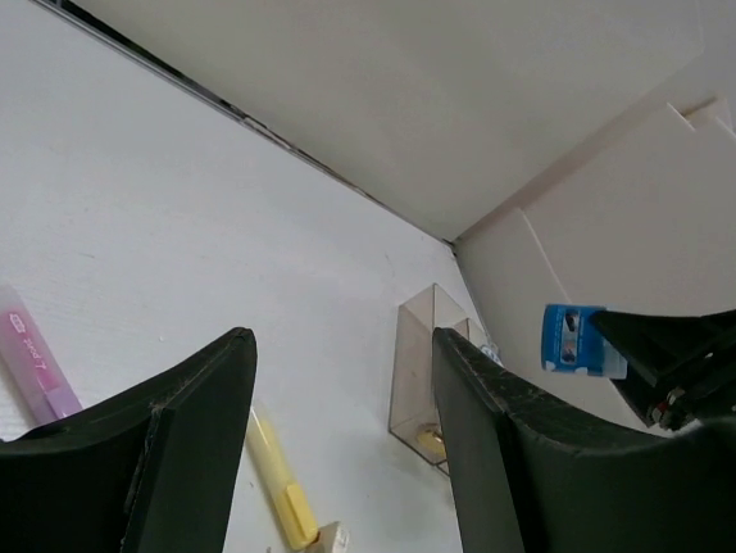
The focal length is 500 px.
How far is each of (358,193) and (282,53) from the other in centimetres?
27.3

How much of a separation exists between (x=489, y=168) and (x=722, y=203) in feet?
1.233

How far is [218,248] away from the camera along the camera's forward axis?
1.589 feet

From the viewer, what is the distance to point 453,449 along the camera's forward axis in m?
0.114

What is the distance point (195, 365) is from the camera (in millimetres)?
109

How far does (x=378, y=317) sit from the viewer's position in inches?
25.61

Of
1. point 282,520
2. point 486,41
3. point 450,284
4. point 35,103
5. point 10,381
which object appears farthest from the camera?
point 450,284

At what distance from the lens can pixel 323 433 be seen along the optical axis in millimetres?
459

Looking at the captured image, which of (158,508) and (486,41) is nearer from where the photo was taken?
(158,508)

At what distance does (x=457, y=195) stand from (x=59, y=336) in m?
0.769

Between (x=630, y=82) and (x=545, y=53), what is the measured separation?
0.213 metres

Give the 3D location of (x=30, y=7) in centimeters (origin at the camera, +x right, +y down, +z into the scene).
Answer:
(-31.8, -25.3, 46.7)

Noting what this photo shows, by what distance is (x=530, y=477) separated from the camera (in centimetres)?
6.2

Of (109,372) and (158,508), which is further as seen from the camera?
(109,372)

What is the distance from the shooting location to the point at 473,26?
0.681 meters

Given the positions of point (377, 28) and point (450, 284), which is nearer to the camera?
point (377, 28)

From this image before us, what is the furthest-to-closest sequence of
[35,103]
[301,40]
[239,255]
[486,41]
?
[486,41]
[301,40]
[239,255]
[35,103]

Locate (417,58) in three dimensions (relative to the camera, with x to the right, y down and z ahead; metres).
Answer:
(0.068, -0.302, 0.696)

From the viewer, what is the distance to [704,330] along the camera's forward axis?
40.1 centimetres

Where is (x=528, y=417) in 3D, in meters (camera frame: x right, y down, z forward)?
(0.025, 0.022, 0.079)

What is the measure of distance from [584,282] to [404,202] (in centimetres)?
35.7

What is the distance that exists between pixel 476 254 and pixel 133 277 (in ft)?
2.611

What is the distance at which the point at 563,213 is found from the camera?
3.178 feet
